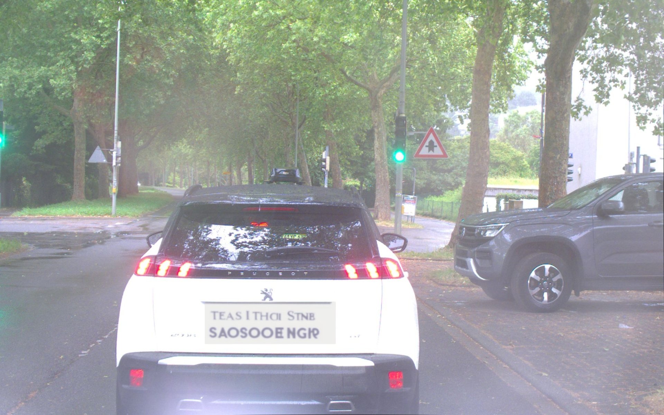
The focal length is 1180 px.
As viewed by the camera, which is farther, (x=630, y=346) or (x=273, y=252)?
(x=630, y=346)

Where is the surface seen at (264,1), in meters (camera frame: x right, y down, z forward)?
(-2.50, -7.71, 45.63)

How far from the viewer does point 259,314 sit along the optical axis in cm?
636

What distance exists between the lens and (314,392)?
20.8ft

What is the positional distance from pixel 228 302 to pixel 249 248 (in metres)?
0.36

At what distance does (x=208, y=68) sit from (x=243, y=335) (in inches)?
2726

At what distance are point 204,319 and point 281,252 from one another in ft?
1.79

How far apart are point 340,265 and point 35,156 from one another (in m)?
68.0

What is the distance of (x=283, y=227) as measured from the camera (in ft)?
21.1

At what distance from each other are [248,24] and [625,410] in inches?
1523

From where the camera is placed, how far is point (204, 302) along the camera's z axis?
6.36 m

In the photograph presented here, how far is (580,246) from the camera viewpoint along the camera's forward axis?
48.8ft

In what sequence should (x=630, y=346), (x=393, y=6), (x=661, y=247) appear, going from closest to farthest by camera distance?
(x=630, y=346) → (x=661, y=247) → (x=393, y=6)

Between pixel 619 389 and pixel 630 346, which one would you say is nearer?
pixel 619 389

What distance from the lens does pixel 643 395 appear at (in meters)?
9.06

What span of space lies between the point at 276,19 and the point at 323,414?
42995 millimetres

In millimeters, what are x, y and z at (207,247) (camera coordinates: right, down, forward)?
(-659, 235, 6388)

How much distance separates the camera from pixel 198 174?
21.0ft

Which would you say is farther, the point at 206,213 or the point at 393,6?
the point at 393,6

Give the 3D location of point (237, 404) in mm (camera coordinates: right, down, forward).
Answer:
(-493, 1064, 6311)

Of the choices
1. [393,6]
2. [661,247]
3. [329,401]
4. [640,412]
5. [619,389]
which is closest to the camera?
[329,401]

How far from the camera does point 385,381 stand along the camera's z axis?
21.2ft

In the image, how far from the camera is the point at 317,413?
6.49 metres
